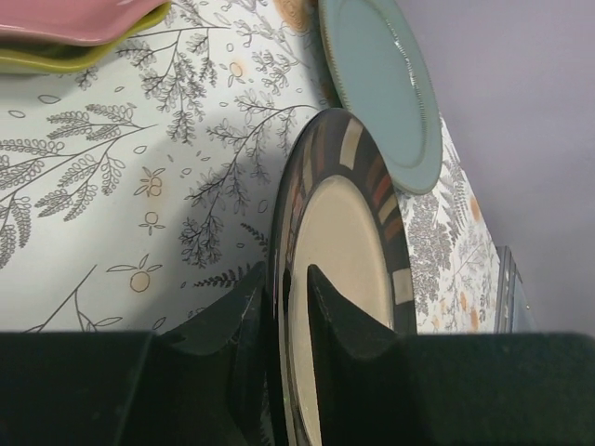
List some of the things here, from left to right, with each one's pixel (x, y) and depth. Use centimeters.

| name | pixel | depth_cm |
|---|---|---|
| yellow green plate | [29, 59] | 11.0 |
| light green plate | [379, 72] | 34.5 |

